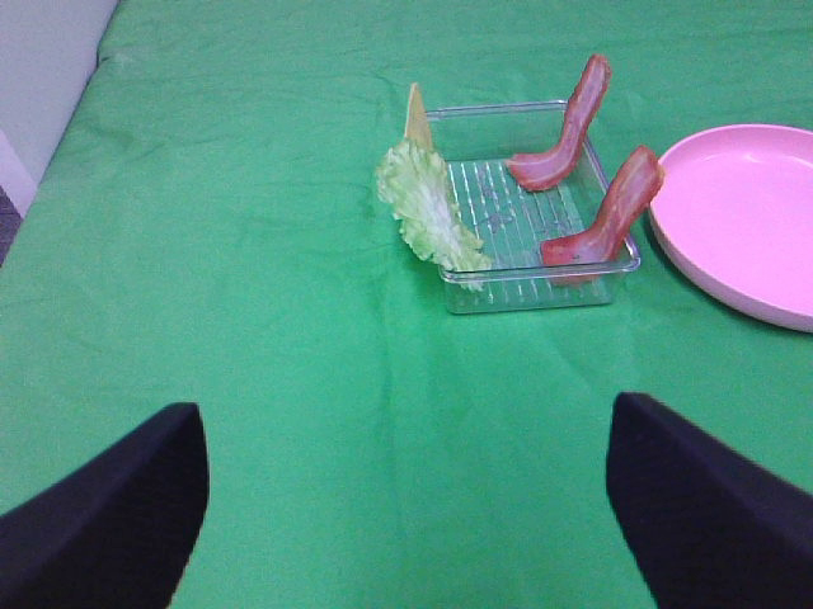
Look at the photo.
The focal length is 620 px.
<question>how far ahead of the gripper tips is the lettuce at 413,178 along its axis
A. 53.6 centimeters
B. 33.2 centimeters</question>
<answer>B</answer>
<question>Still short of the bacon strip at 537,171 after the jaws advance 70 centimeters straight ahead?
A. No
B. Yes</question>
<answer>A</answer>
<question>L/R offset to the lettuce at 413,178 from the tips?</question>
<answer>1.1 centimeters to the right.</answer>
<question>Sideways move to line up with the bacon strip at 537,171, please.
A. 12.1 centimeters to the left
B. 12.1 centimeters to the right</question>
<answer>B</answer>
